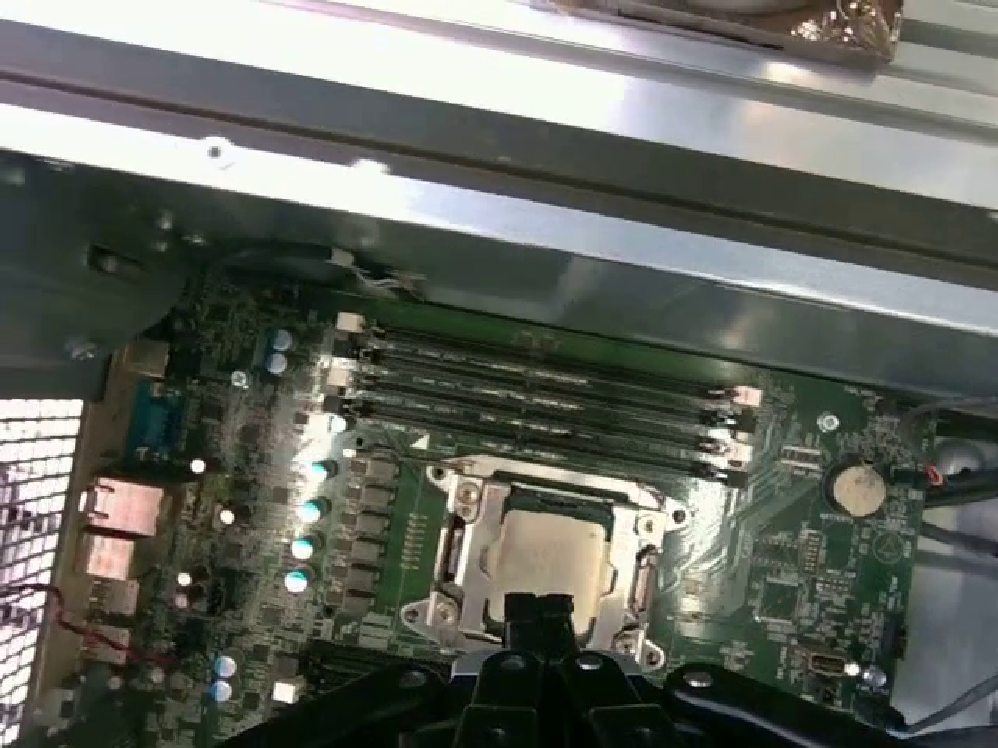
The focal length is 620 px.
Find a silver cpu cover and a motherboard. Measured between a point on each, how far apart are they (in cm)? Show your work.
Silver cpu cover: pixel (527, 529), depth ~ 23.1 cm
Motherboard: pixel (351, 468), depth ~ 23.7 cm
Offset in the image plane ~ 7.0 cm
Depth offset = 23.7 - 23.1 = 0.6 cm
Straight-line distance = sqrt(offset in the image plane**2 + depth offset**2) = sqrt(7.0**2 + 0.6**2) = 7.0 cm
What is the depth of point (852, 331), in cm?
16.2
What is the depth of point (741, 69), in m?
0.27
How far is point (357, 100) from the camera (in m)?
0.09
